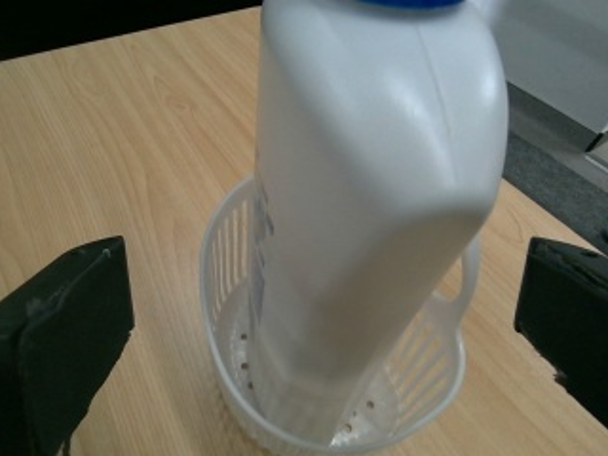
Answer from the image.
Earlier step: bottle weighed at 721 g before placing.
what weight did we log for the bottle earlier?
The bottle was logged at 721 g.
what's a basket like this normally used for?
It's normally used for holding or carrying small items, with holes that let water drain out.
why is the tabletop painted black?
It isn't, it's light wood grain.
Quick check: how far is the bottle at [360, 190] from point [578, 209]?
~1421 millimetres
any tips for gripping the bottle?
Close the jaws gently on the sides of its body and lift it straight up so it clears the basket.
